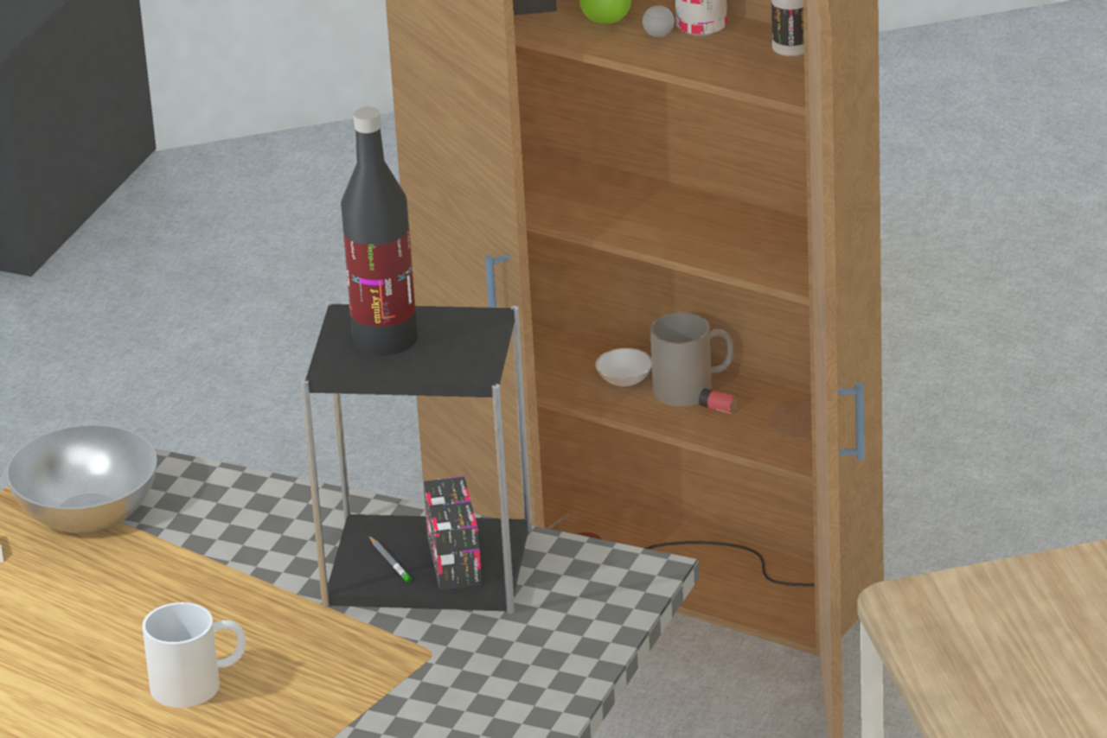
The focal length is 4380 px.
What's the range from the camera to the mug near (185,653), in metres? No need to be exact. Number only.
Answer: 5.0
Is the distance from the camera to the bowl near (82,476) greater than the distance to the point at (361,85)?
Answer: no
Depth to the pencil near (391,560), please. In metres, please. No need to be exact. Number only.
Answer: 5.2
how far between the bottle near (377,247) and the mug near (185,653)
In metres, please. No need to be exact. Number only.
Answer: 0.5
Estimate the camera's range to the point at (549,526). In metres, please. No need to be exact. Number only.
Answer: 6.5
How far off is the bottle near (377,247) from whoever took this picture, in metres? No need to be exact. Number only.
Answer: 5.0
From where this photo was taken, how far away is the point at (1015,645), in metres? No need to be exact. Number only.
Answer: 5.5
